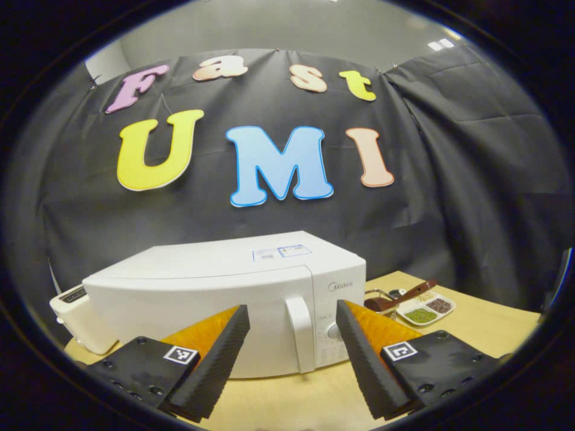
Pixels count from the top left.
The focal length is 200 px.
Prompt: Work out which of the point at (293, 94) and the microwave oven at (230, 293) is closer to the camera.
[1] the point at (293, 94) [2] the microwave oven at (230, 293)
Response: [2]

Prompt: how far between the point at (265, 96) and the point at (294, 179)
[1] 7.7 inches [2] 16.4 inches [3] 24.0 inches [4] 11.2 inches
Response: [2]

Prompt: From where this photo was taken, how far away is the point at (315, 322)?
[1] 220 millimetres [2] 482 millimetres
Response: [1]

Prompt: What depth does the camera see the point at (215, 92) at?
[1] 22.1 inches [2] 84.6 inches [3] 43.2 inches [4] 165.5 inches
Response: [1]

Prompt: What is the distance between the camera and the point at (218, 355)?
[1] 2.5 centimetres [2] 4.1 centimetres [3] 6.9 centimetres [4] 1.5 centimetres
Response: [3]

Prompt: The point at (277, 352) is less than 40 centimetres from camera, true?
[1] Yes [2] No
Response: [1]

